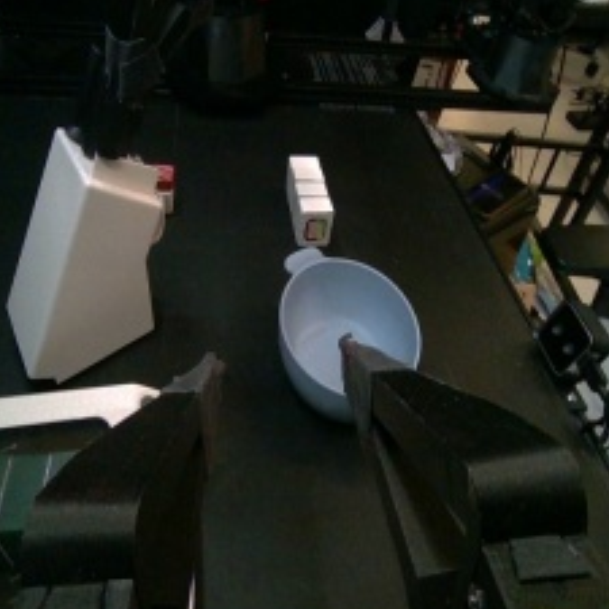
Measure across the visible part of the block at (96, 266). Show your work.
True size ≈ 10.8 cm
Edge pixels: (22, 246), (147, 281)
Size in pixels = √((147 − 22)² + (281 − 246)²) = 130 px
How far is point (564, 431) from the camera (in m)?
0.39
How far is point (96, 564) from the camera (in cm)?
6.0
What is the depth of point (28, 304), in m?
0.36
